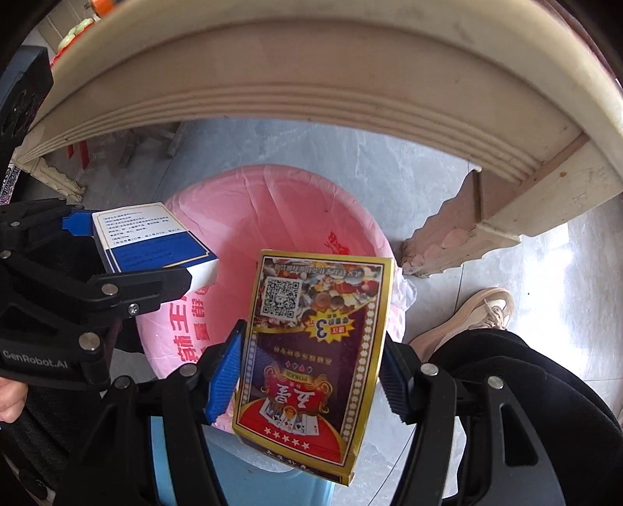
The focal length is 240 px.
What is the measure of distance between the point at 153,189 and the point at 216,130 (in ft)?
0.803

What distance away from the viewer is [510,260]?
1.405 feet

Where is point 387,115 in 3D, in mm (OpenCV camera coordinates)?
(44, -82, 109)

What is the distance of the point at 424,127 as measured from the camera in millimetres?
108

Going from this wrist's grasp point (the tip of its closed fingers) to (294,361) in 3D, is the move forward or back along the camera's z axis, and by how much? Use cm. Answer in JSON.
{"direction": "back", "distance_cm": 4.1}

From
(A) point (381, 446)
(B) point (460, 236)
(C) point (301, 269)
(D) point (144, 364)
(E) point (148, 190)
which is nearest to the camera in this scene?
(C) point (301, 269)

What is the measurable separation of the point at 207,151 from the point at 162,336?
525mm

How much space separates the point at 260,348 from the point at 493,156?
0.169 meters

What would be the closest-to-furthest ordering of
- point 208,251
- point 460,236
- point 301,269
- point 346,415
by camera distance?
point 346,415 < point 301,269 < point 208,251 < point 460,236

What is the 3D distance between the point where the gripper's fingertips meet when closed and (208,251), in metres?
0.073

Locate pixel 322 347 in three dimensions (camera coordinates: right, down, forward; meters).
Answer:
(0.005, 0.031, 0.086)

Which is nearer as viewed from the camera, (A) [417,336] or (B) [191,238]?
(B) [191,238]

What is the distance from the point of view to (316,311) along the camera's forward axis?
0.090 metres

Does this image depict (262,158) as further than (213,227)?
Yes

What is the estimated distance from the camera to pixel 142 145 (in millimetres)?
601

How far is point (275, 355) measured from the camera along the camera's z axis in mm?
92

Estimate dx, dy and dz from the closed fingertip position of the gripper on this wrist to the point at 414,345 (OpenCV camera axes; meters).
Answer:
(0.197, 0.117, 0.267)

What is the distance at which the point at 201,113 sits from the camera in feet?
0.451

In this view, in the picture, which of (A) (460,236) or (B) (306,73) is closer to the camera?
(B) (306,73)

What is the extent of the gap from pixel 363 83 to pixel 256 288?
0.367 ft

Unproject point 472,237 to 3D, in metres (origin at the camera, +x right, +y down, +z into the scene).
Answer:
(0.170, -0.027, 0.205)

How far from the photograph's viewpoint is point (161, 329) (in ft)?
0.720

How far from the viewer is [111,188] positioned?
58.4cm

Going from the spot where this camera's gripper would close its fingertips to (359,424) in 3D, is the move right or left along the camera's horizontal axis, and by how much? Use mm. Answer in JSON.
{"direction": "right", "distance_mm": 18}

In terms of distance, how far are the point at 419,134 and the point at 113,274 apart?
0.170 meters

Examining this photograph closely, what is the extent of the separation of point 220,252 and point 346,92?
26.9cm

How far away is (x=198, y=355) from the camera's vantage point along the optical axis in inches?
9.94
